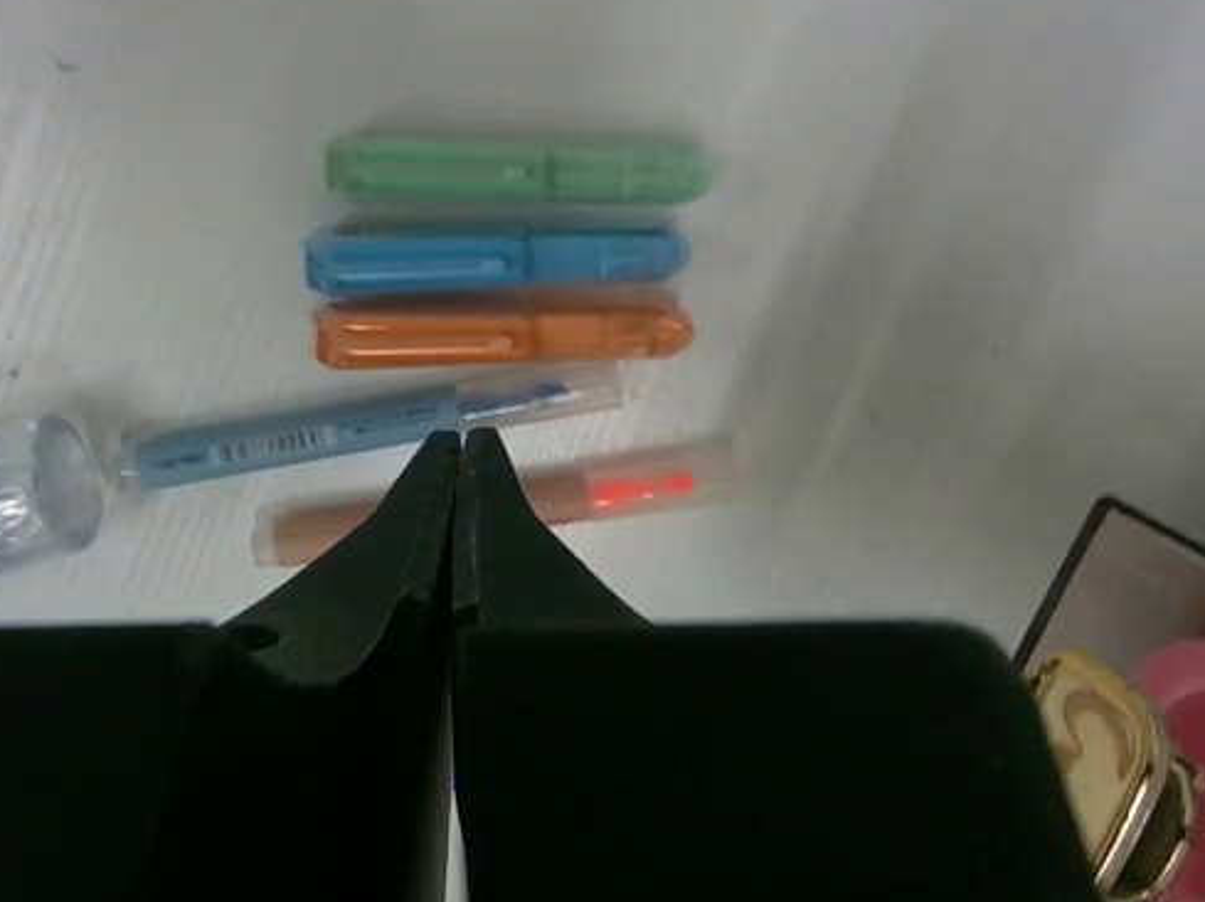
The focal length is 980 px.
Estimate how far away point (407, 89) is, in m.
0.220
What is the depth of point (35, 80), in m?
0.213
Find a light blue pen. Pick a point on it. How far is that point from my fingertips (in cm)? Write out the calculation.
Where the fingertips would meet: pixel (466, 453), depth ≈ 14.9 cm
Light blue pen: pixel (535, 393), depth ≈ 23.3 cm
Ahead = object depth − fingertip depth = 23.3 − 14.9 = 8.4 cm
Right of the fingertips ≈ 1.4 cm
Down from the fingertips ≈ -0.4 cm
Distance = √(ahead² + right² + down²) = √(8.4² + 1.4² + (-0.4)²) = 8.5 cm
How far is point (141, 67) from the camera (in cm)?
21.5
